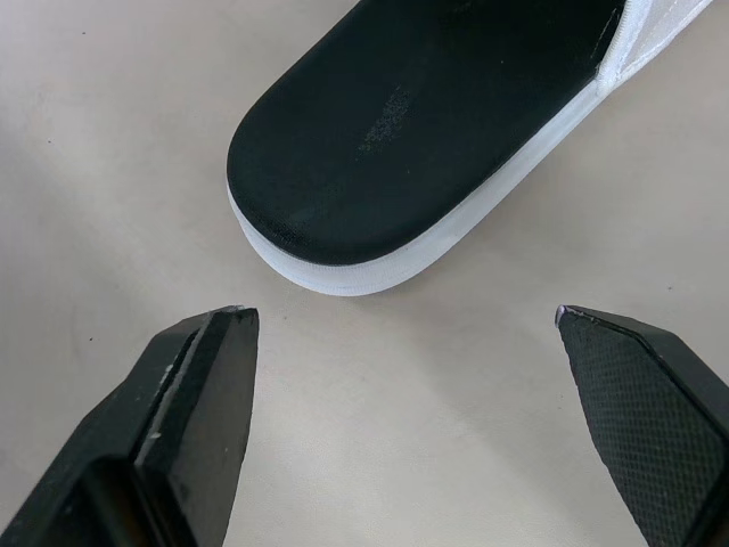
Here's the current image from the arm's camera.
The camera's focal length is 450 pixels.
Judging from the image, how far is the spot at pixel x=664, y=519 from the spot at pixel x=270, y=185? I need it in millimetres.
Answer: 110 millimetres
is the spot at pixel x=664, y=519 nearer to camera compared to the spot at pixel x=308, y=182
Answer: yes
Tell me how far into the scene the spot at pixel x=361, y=279 sits, measured from the camera. I need it in millimetres.
Answer: 122 millimetres
Need depth of the spot at pixel x=459, y=482 from the camera. I need it in millimetres.
Answer: 121 millimetres
The spot at pixel x=270, y=185 is less than 60 millimetres from camera, true?
Answer: no
Please identify which of the spot at pixel x=508, y=294 and the spot at pixel x=619, y=337 is nearest the camera.
Answer: the spot at pixel x=619, y=337
